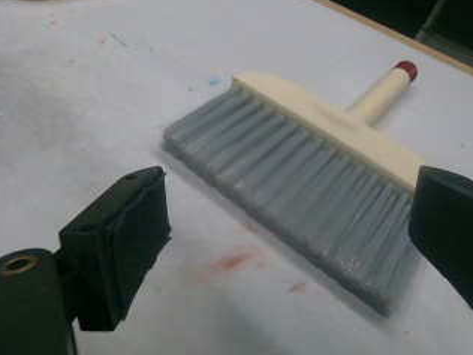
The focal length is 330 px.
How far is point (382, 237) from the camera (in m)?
0.165
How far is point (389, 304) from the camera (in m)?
0.147
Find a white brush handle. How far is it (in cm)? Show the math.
Pixel: (389, 89)
Endpoints: (376, 84), (394, 102)
Span in the image = √((394 − 376)² + (102 − 84)²) = 25 px
Real span ≈ 2.1 cm
Distance = focal length × real span / span in the image = 330 × 2.1 / 25 = 27.7 cm
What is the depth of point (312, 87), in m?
0.278
